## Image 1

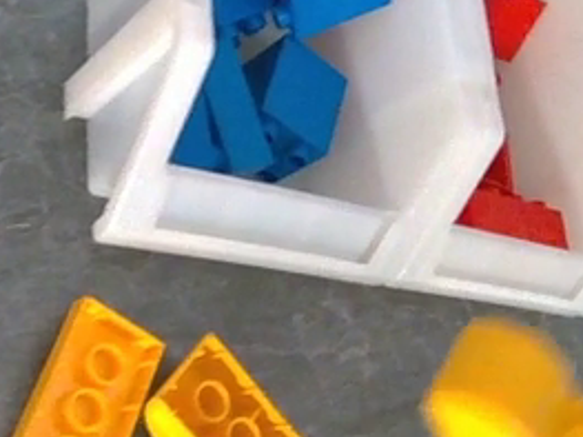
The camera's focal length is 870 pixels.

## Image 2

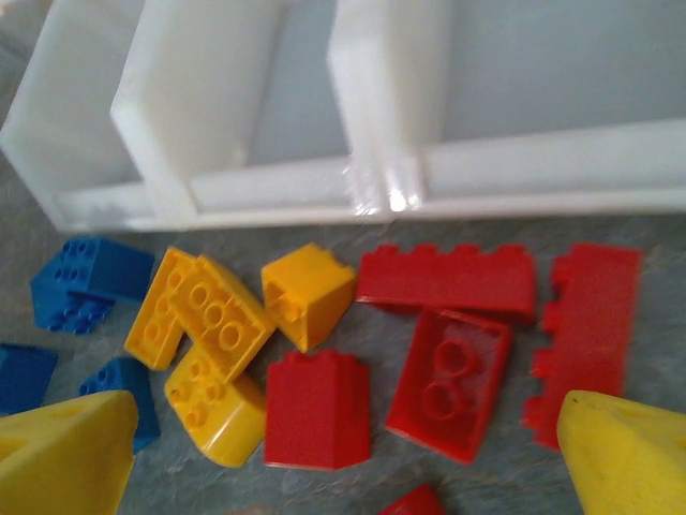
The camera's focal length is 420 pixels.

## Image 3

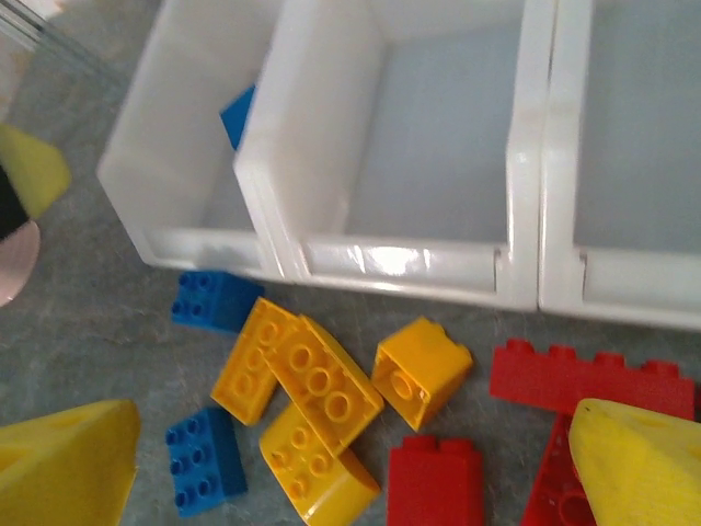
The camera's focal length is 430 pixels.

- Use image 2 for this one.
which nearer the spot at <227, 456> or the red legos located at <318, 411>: the red legos located at <318, 411>
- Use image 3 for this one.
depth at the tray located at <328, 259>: 210 mm
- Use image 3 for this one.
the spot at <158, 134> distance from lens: 273 mm
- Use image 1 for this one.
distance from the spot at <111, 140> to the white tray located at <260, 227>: 56 mm
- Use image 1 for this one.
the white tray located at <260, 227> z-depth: 287 mm
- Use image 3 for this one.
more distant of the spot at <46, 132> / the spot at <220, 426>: the spot at <46, 132>
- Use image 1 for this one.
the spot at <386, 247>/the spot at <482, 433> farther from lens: the spot at <386, 247>
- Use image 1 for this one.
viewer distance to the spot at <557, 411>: 210 mm
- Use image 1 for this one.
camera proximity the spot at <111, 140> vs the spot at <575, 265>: the spot at <111, 140>
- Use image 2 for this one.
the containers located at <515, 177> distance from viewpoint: 145 mm
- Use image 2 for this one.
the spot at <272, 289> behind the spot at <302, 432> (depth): 40 mm
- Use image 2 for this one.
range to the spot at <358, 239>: 208 mm
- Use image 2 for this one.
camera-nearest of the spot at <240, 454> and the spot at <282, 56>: the spot at <240, 454>
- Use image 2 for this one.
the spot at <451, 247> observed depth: 185 mm
